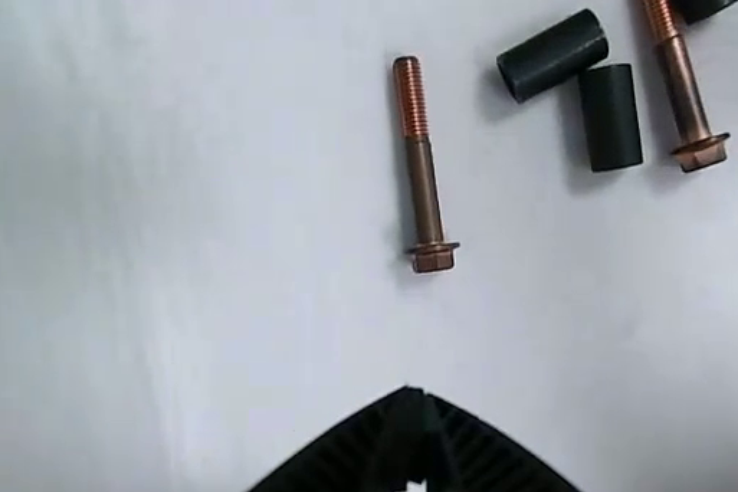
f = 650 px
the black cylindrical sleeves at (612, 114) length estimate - 3.4 centimeters
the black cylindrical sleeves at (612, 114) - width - 1.7 centimeters
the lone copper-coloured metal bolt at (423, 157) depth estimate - 22.9 centimeters
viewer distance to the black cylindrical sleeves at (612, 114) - 22.0 centimeters
